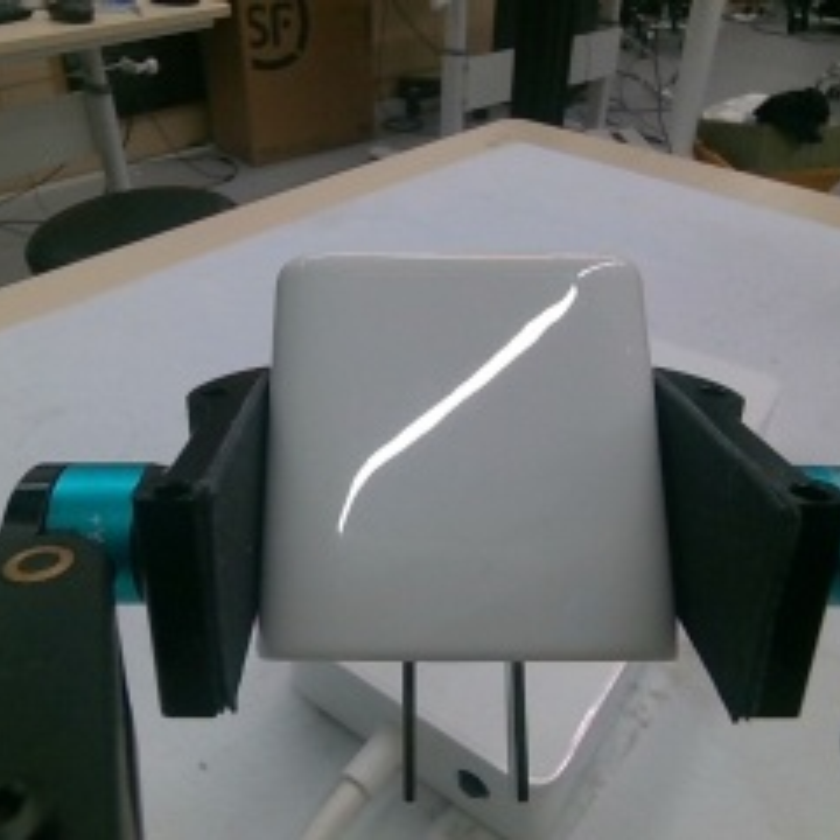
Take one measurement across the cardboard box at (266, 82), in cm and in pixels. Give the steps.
Physical size ≈ 59.6 cm
Endpoints: (208, 82), (372, 82)
Size in the image = 372 - 208 = 164 px
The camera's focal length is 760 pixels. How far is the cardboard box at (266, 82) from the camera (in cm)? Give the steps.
Depth = focal length × physical size / size in the image = 760 × 59.6 / 164 = 276.2 cm
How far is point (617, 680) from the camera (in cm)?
20.6
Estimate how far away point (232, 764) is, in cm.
21.4
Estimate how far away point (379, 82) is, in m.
2.956
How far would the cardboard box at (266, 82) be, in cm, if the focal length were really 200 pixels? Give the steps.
Depth = focal length × physical size / size in the image = 200 × 59.6 / 164 = 72.7 cm
